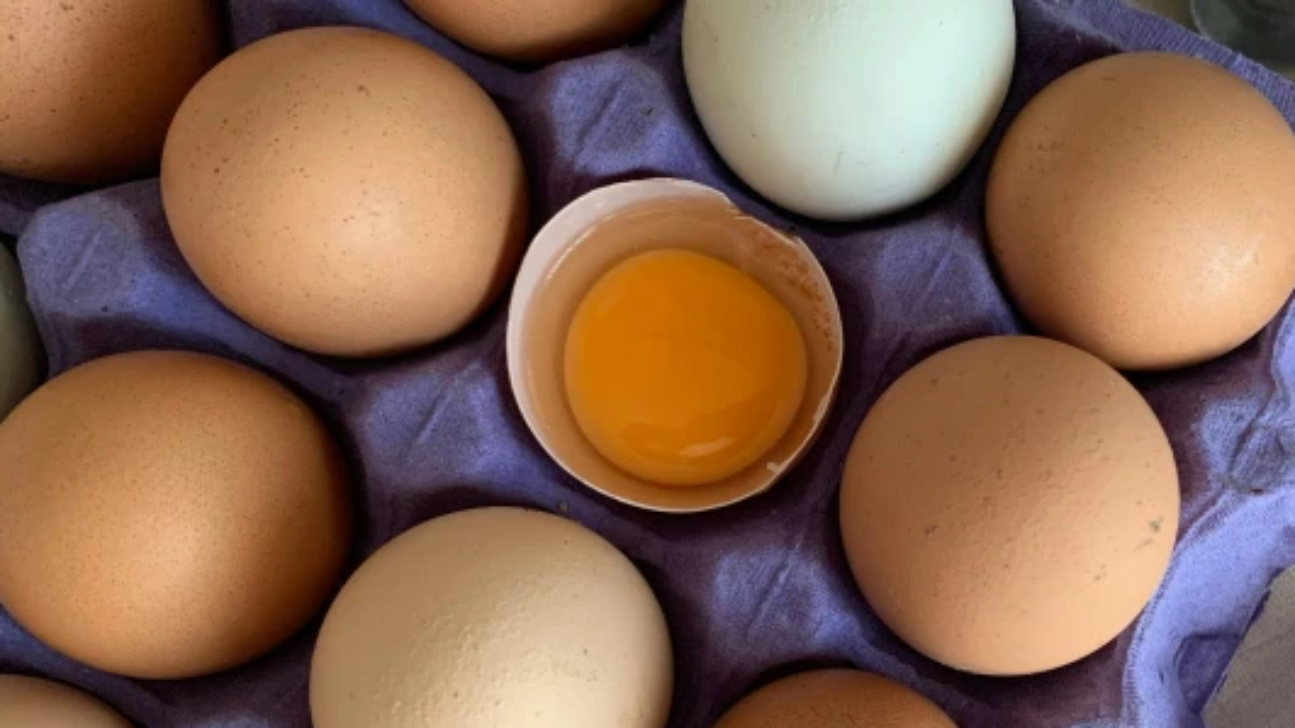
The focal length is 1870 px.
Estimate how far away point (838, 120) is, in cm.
23.8
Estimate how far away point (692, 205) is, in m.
0.255
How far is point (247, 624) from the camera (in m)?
0.242
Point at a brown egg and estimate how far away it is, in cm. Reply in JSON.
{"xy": [346, 191], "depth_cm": 23.4}
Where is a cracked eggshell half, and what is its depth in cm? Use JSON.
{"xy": [619, 242], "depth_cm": 25.7}
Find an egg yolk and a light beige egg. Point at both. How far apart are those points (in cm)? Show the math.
Egg yolk: pixel (682, 368), depth ~ 25.0 cm
Light beige egg: pixel (490, 682), depth ~ 22.3 cm
Offset in the image plane ~ 4.3 cm
Depth offset = 25.0 - 22.3 = 2.7 cm
Straight-line distance = sqrt(offset in the image plane**2 + depth offset**2) = sqrt(4.3**2 + 2.7**2) = 5.1 cm
